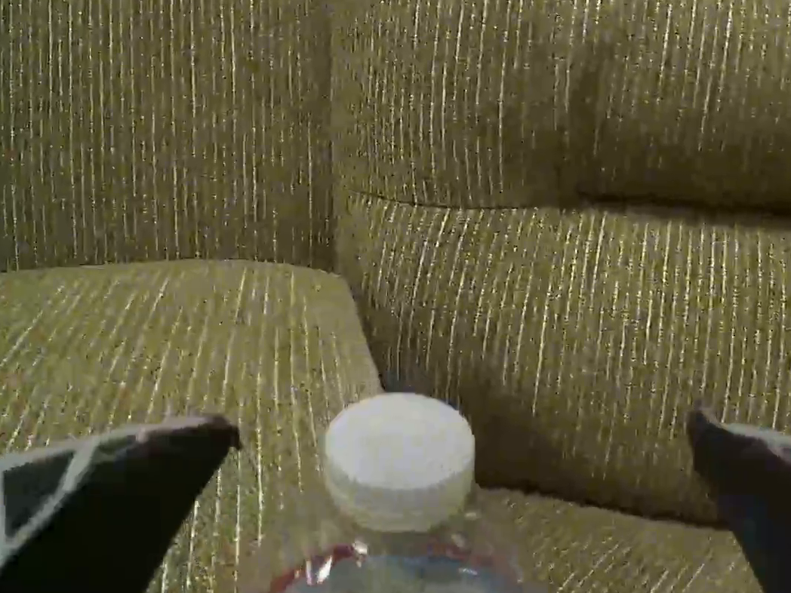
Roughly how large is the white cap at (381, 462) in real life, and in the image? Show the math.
True size ≈ 2.6 cm
Endpoints: (322, 462), (473, 462)
Size in pixels = 473 - 322 = 151 px
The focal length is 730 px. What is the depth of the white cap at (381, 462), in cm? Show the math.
Distance = focal length · true size / size in pixels = 730 · 2.6 / 151 = 12.6 cm
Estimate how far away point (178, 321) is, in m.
0.390
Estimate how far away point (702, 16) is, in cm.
45.9
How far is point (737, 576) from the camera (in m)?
0.421
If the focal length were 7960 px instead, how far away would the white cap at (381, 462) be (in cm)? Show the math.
Distance = focal length · true size / size in pixels = 7960 · 2.6 / 151 = 137.1 cm
